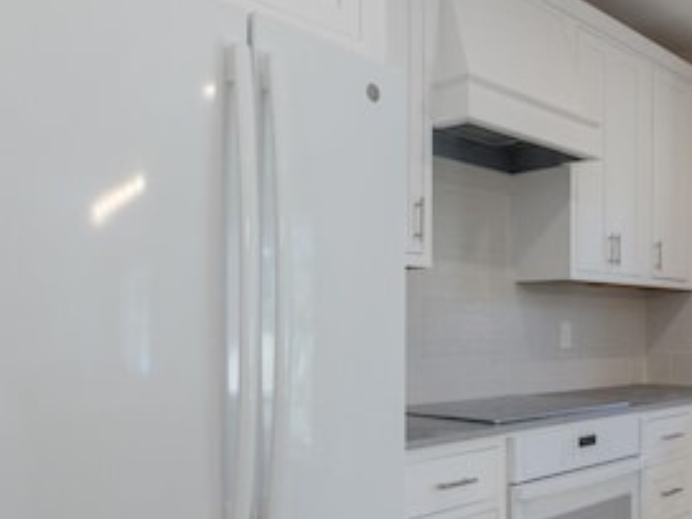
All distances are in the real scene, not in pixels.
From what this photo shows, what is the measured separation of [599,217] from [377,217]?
1.64m

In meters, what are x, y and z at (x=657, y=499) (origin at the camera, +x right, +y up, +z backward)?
(1.18, -0.91, -2.60)

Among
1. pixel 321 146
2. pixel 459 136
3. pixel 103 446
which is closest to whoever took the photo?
pixel 103 446

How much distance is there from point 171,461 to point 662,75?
2.92m

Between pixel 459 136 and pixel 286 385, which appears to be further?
pixel 459 136

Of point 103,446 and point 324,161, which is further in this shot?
point 324,161

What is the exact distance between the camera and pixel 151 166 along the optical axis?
135cm

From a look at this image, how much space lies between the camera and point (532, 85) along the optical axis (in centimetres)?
262

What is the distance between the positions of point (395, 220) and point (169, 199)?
510 millimetres

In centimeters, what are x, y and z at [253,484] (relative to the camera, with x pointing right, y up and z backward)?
(-16, -40, -136)

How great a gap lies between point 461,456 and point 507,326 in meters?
1.10

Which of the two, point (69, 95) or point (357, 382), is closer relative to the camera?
point (69, 95)

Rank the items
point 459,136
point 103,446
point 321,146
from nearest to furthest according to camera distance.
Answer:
point 103,446
point 321,146
point 459,136

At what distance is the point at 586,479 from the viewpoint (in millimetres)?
2313

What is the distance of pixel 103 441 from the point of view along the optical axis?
49.4 inches

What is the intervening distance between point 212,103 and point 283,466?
65 cm

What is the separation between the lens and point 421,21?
2387 mm

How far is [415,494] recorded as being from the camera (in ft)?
6.12

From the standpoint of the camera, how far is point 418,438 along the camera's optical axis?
6.19 ft

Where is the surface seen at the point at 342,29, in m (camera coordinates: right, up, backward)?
(0.01, 0.51, -1.83)

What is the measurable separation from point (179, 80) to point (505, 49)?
1453 mm

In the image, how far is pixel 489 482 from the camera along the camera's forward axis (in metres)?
2.05

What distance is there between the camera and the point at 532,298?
312 cm
